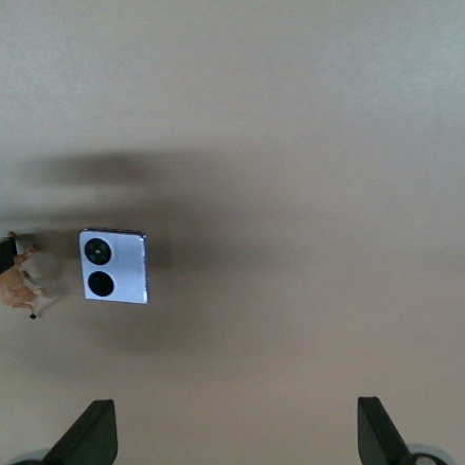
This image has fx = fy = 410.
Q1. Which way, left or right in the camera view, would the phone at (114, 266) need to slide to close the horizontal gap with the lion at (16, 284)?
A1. left

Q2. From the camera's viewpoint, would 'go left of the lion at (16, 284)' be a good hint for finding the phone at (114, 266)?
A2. no

